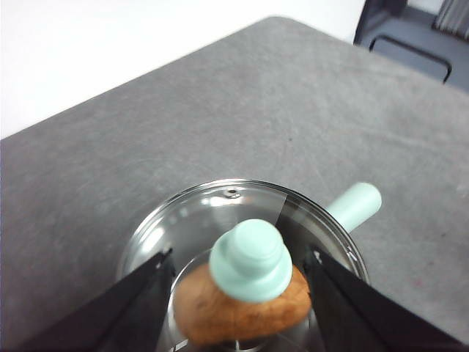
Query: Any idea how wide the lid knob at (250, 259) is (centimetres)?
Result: 4.5 centimetres
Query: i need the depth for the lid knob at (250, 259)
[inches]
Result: 7.1 inches
